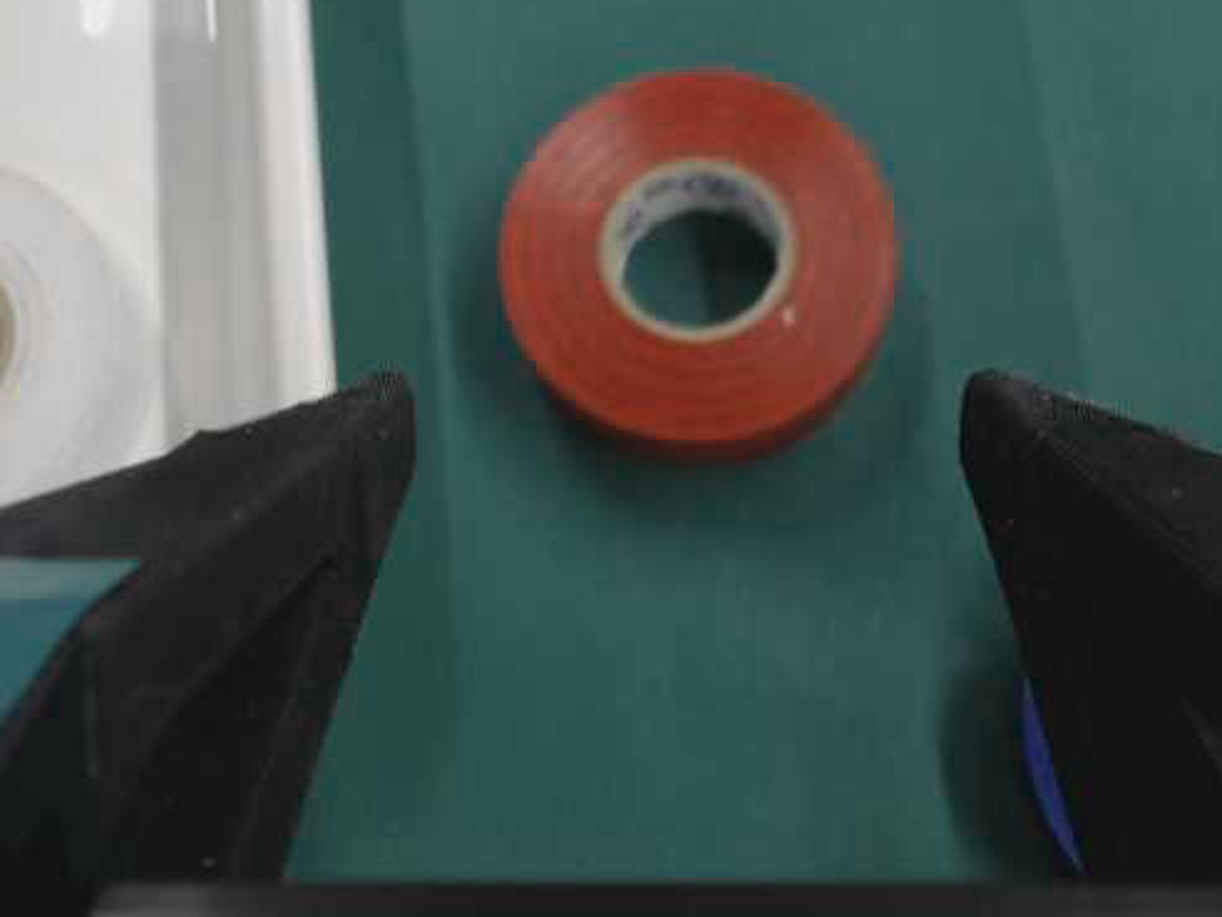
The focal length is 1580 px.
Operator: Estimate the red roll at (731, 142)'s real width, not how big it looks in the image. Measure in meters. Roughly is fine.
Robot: The red roll at (731, 142): about 0.07 m.
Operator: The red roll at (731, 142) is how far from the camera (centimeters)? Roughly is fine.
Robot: 30 cm or so.
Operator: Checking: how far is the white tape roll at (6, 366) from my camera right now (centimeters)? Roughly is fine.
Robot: Depth: 29 cm.
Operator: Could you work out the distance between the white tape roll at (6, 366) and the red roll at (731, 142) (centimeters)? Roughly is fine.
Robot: 14 cm or so.
